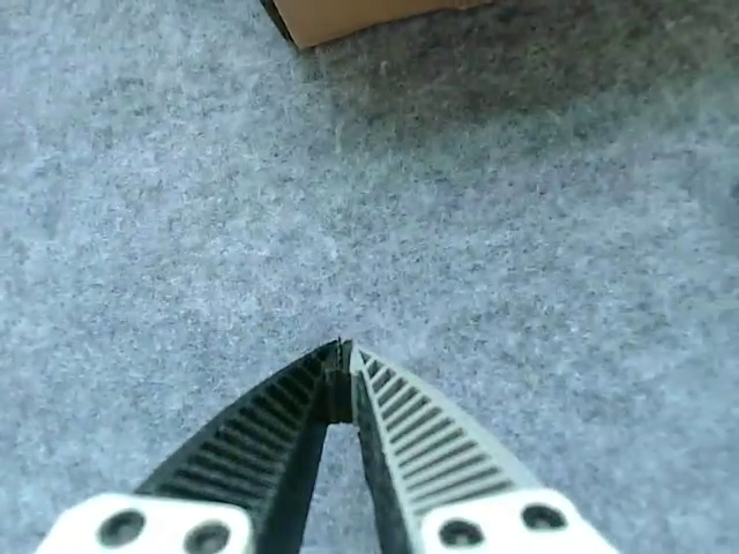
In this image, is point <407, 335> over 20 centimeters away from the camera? no
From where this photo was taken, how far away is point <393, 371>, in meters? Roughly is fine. Point <393, 371> appears at a camera distance of 0.11 meters.
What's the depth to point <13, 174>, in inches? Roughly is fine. From where the picture was taken, point <13, 174> is about 7 inches away.
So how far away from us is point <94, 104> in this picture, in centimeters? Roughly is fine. The estimated depth of point <94, 104> from the camera is 17 centimeters.
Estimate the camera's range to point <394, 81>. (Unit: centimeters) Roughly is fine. The camera sees point <394, 81> at a depth of 15 centimeters.
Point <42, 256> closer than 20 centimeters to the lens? yes
